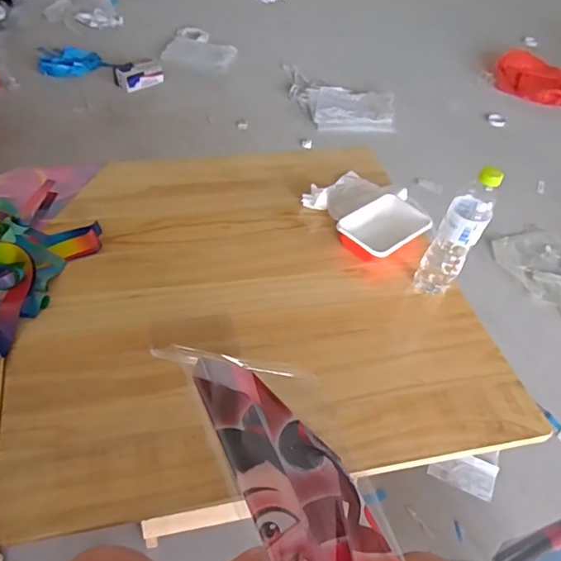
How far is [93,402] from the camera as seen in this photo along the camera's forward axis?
641 mm

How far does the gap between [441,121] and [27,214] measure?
7.191 ft

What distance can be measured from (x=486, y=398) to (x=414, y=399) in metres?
0.118

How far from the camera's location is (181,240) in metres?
0.884

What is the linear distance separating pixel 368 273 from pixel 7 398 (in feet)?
2.090

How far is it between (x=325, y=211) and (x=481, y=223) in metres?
0.319

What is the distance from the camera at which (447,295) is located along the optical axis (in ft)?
2.893

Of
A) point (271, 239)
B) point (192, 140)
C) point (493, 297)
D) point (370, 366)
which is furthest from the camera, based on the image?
point (192, 140)

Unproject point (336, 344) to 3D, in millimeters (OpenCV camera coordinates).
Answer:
(89, 106, 757)

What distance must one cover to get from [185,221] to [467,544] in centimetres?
96.4

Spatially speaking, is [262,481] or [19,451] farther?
[19,451]

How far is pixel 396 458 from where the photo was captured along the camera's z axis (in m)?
0.631

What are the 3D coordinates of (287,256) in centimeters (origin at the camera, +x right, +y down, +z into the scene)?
(1.0, -3.9, 89.3)

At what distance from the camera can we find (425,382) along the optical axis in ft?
2.416

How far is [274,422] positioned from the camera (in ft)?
1.528

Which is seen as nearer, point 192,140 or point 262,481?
point 262,481

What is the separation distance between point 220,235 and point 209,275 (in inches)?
4.55

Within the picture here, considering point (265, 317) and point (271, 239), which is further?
point (271, 239)

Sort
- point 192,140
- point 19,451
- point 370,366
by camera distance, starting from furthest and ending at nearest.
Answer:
point 192,140, point 370,366, point 19,451

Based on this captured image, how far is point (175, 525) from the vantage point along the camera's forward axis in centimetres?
98.1

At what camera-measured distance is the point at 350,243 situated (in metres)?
0.925

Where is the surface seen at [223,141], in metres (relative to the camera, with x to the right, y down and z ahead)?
(-0.261, -0.598, 2.220)

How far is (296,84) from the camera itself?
2.620 m
